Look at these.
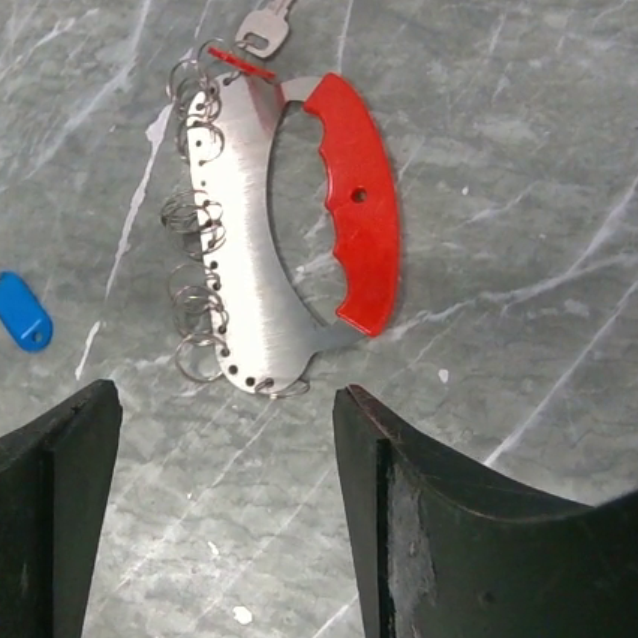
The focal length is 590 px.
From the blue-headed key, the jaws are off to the right as seen in the photo.
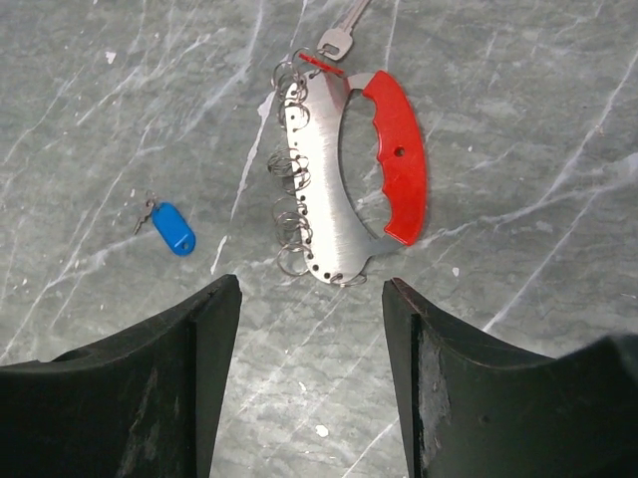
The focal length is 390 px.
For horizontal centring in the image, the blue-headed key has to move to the right.
